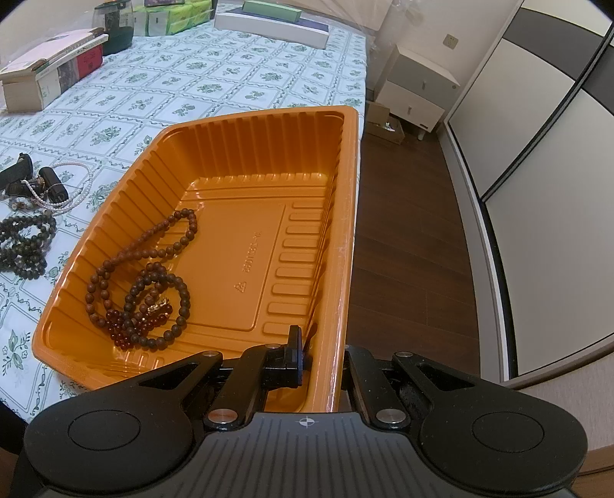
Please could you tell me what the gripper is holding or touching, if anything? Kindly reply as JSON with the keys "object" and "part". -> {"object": "orange plastic bin", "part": "near rim"}
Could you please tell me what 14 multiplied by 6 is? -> 84
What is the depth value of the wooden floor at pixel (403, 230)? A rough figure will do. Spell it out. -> one hundred eleven centimetres
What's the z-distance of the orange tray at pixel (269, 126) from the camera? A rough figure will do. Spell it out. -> twenty-four centimetres
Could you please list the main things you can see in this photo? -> Plastic bin, beaded strands, tablecloth, boxes, cabinets, wooden floor, black gripper
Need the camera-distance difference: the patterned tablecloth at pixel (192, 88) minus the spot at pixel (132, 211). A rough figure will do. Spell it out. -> nineteen centimetres
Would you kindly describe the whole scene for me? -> A black gripper reaches toward an orange plastic bin that holds strands of dark brown and red beads. The bin is on a table with a floral patterned cloth, with more beads and some boxes nearby. To the right are a dark wooden floor, a small drawer unit and a large light-coloured cabinet or wardrobe.
